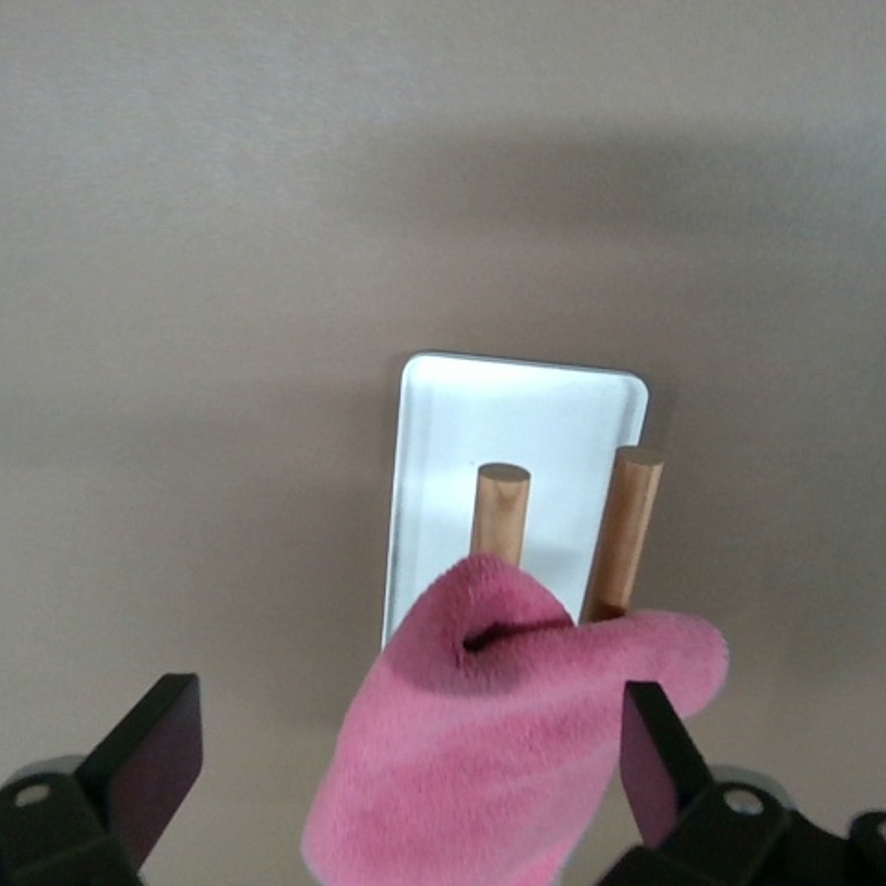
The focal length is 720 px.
Q1. Before approaching the plush cloth at (466, 779), how far must I move horizontally and vertically to be lined up, in cm?
A1. right 1.3 and down 3.6

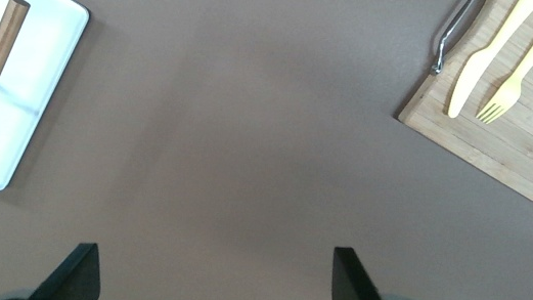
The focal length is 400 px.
Q2. Before approaching the cutting board at (519, 150), how far must I move horizontally and vertically to be lined up, in cm?
A2. right 32.8 and up 0.1

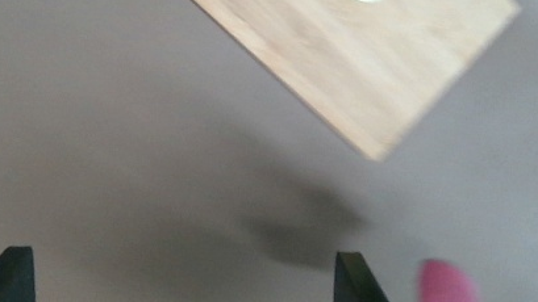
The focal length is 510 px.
Q3. Before approaching the cutting board at (368, 64), how far must I move horizontally and vertically to be lined up, in cm?
A3. right 17.2 and up 5.2

